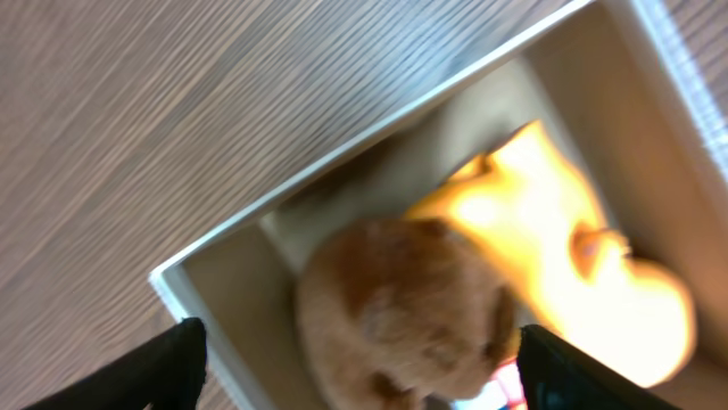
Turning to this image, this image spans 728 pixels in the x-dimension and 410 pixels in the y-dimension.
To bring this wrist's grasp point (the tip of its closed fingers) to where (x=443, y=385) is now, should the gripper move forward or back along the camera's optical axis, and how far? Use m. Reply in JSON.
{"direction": "forward", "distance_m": 0.040}

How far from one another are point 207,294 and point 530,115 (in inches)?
7.46

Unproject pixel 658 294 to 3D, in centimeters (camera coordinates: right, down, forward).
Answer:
(13.1, 3.9, 16.4)

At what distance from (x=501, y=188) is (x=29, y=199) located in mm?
310

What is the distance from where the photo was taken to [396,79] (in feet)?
0.694

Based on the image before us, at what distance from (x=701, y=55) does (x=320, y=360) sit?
0.247 meters

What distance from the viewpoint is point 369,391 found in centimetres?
16.1

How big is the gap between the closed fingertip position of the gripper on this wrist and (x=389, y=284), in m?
0.045

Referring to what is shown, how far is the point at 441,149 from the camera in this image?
0.714 ft

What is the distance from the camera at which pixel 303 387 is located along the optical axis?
18.1cm

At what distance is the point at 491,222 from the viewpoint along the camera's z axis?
0.161 m

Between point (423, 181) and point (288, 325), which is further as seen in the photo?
point (423, 181)

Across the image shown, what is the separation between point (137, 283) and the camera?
10.16 inches

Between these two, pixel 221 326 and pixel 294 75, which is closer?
pixel 221 326

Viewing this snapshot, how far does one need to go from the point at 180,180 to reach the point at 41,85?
0.111m

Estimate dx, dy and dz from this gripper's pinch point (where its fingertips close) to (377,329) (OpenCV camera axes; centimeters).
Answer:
(0.5, 1.3, 4.5)

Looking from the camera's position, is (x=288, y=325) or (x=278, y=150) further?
(x=278, y=150)

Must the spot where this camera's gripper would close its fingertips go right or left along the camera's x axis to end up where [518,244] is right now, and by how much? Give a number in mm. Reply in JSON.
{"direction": "right", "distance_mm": 68}

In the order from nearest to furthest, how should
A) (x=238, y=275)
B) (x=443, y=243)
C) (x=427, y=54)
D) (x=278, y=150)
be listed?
(x=443, y=243)
(x=238, y=275)
(x=427, y=54)
(x=278, y=150)

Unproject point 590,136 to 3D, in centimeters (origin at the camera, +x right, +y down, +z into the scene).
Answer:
(11.2, -3.5, 18.2)

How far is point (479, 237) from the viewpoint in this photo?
0.165 metres

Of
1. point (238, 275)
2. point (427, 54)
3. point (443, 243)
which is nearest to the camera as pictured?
point (443, 243)

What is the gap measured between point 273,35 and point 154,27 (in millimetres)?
76

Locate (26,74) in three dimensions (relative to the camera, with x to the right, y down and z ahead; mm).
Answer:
(-222, -86, 240)

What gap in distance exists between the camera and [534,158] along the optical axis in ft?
0.514

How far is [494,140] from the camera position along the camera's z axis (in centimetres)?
21.4

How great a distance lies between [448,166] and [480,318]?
0.106m
